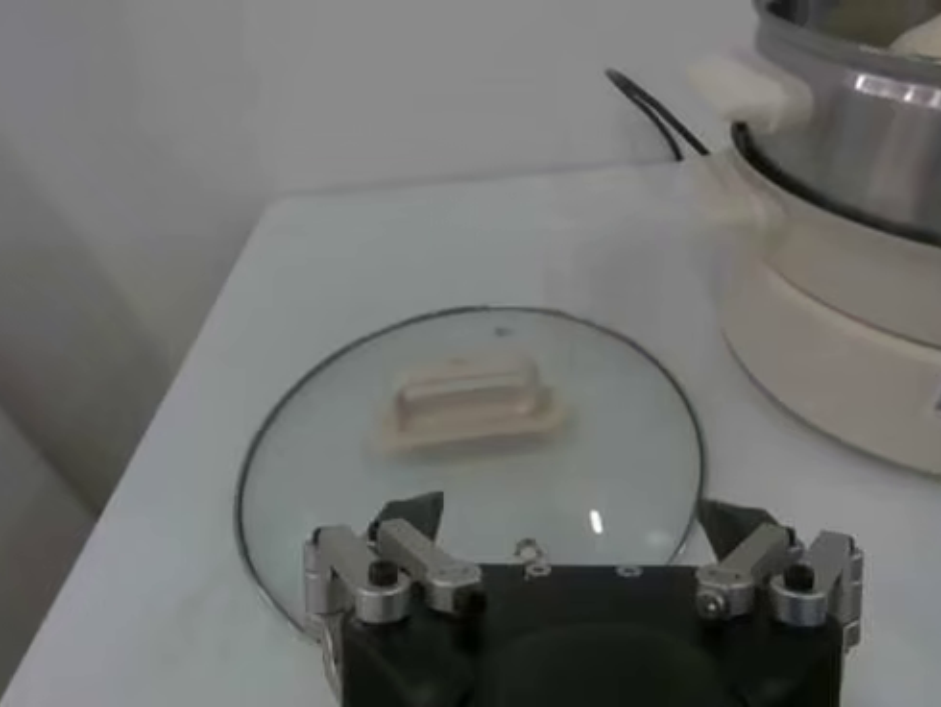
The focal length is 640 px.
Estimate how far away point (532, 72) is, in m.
0.60
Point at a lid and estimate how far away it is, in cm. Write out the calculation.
Location: (500, 406)
Edges: (238, 491), (692, 412)
Apparent size = √((692 - 238)² + (491 - 412)²) = 461 px
Real size ≈ 27.5 cm
Depth = focal length · real size / apparent size = 640 · 27.5 / 461 = 38.2 cm
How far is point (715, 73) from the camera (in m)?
0.33
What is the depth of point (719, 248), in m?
0.55
